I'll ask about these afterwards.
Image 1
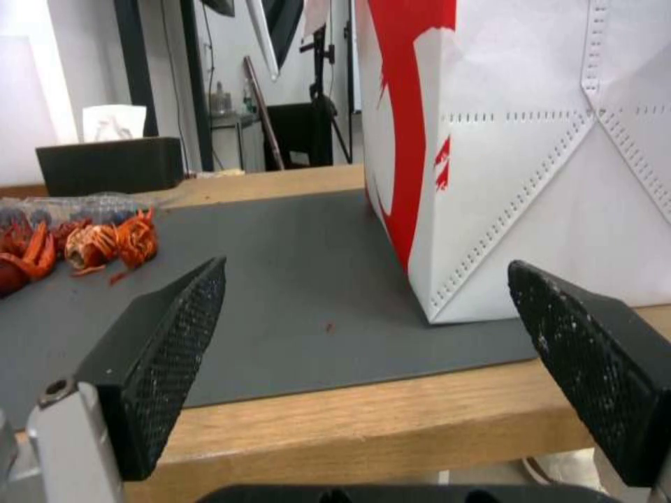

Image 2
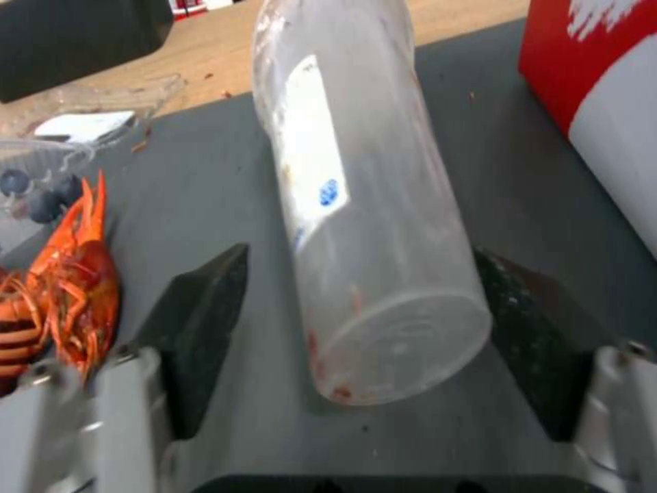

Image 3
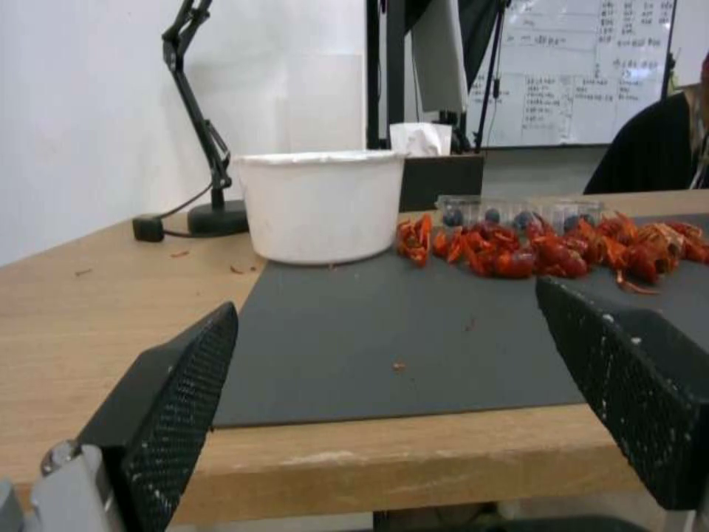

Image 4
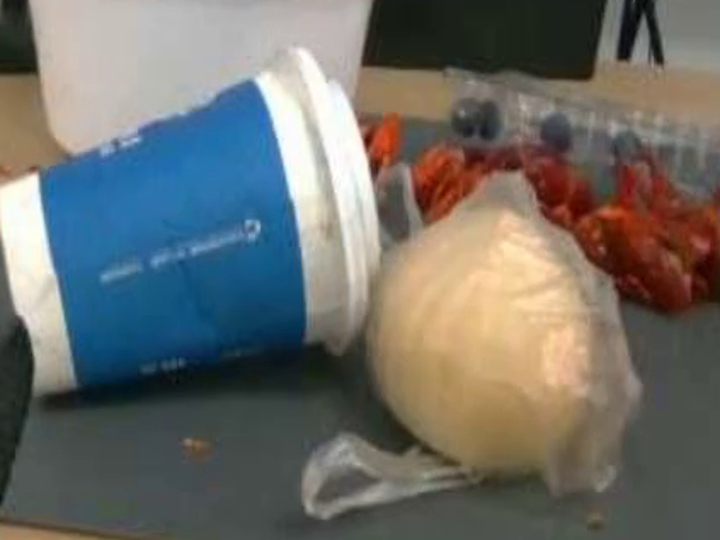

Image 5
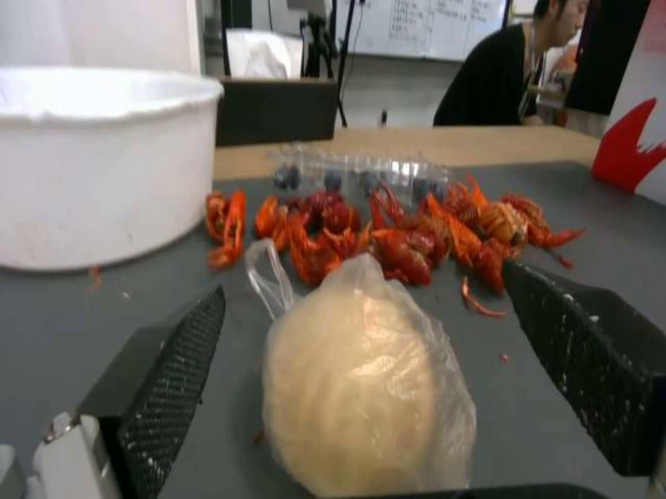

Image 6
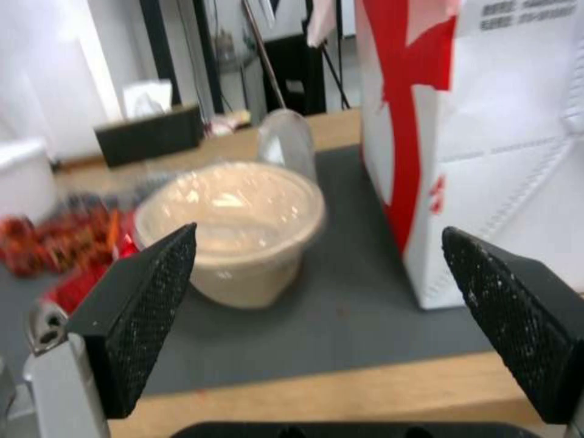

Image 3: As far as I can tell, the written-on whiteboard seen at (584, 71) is 2466 millimeters from the camera.
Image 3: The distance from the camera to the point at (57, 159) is 753 millimeters.
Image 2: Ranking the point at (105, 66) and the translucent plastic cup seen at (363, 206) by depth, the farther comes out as the point at (105, 66).
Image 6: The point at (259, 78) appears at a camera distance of 2407 millimeters.
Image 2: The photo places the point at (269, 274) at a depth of 186 millimeters.
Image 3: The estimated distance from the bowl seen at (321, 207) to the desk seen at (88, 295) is 247 millimeters.
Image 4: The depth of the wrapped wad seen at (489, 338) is 266 millimeters.
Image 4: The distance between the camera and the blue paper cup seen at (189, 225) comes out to 275 millimeters.
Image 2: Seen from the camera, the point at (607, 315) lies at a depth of 128 millimeters.
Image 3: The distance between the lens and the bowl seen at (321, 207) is 381 millimeters.
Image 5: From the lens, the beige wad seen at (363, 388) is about 127 millimeters away.
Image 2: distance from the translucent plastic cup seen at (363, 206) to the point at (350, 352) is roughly 35 millimeters
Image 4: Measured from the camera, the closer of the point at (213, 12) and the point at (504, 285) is the point at (504, 285).
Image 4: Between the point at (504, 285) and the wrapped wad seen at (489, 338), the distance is 15 millimeters.
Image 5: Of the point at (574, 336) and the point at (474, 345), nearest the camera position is the point at (574, 336).
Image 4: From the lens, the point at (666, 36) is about 2769 millimeters away.
